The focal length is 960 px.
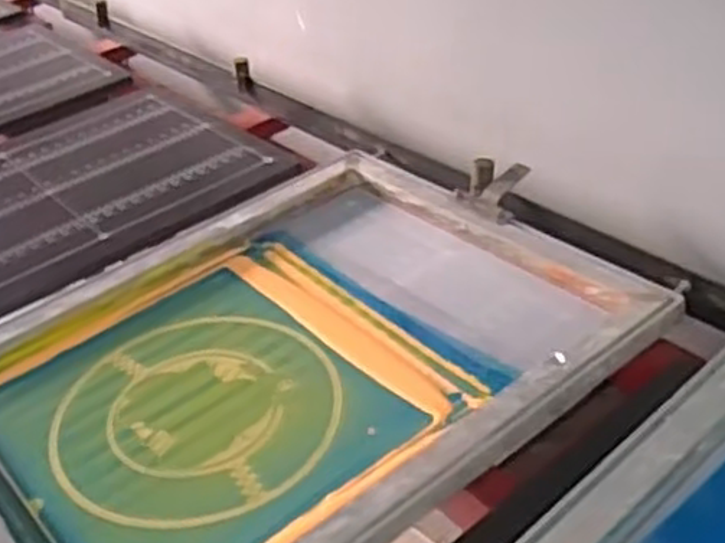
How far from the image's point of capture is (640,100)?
1047 millimetres

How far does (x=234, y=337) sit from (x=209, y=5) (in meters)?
0.841

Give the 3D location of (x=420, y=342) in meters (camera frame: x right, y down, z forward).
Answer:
(0.051, 0.064, 0.925)

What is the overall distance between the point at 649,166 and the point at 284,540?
0.585 meters

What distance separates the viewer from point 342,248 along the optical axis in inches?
41.81

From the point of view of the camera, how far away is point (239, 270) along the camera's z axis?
3.409 ft

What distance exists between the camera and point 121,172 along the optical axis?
49.04 inches

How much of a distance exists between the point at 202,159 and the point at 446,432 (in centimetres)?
60.3

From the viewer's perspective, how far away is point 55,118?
145.0 centimetres

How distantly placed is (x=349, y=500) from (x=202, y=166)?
2.021 ft

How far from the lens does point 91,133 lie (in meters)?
1.352

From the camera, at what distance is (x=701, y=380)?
72.6cm

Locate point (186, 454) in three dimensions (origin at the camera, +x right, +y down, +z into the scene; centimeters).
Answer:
(-15.4, 15.4, 83.6)

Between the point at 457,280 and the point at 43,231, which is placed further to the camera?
the point at 43,231

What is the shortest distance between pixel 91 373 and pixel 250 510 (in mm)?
247

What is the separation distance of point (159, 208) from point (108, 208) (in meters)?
0.064

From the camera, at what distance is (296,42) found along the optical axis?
1.438 m

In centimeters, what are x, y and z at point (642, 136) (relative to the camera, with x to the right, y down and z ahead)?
(30.1, -15.1, 105.7)

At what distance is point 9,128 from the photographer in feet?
4.694
